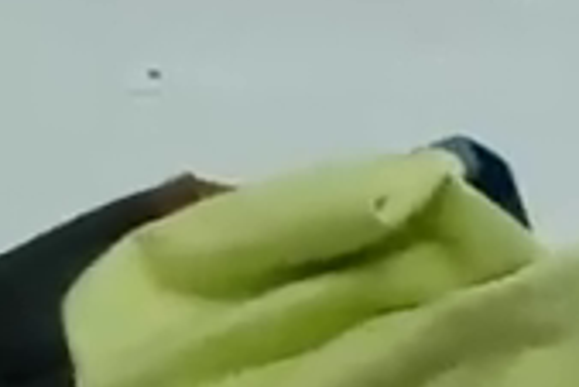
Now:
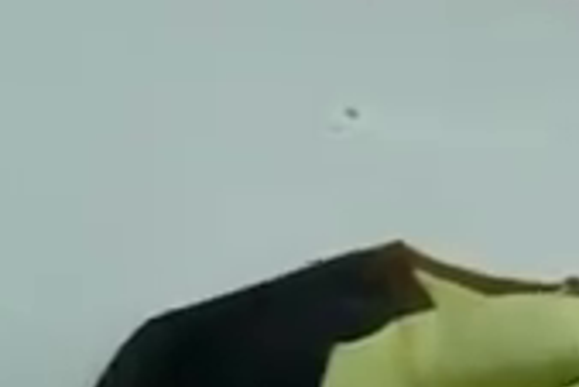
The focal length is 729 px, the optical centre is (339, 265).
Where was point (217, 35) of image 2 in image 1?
[20, 35]
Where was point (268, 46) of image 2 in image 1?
[73, 34]
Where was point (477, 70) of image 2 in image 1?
[307, 17]
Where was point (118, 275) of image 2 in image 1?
out of view
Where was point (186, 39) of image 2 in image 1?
out of view
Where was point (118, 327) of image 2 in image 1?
out of view
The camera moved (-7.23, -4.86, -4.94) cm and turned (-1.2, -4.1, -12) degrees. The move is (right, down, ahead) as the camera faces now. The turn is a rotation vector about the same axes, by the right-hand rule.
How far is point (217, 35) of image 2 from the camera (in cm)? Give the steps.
Same point in image 1: (20, 35)
Lens distortion: too large to triangulate
Depth ≈ 59.0 cm
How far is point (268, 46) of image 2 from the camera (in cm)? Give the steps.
Same point in image 1: (73, 34)
Lens distortion: too large to triangulate
Depth ≈ 60.1 cm
